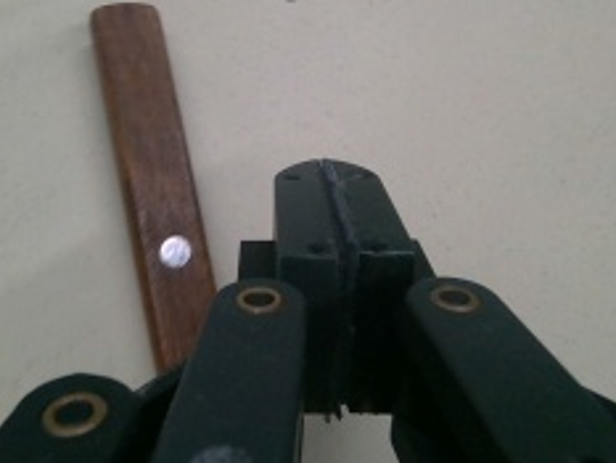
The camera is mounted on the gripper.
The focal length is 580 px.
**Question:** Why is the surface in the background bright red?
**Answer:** The surface isn't bright red; it is a pale beige or off-white colour.

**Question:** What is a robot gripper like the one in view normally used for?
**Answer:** It is normally used for grasping, holding and moving objects.

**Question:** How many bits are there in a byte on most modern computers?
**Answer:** Eight bits

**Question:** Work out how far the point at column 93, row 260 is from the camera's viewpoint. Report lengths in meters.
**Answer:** 0.116

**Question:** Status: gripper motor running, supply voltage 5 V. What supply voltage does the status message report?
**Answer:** The status message reports a supply voltage of 5 V.

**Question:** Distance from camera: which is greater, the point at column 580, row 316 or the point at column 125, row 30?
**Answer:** point at column 580, row 316

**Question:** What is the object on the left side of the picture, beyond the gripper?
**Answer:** It is a brown wooden handle with a round, shiny metal rivet in it.

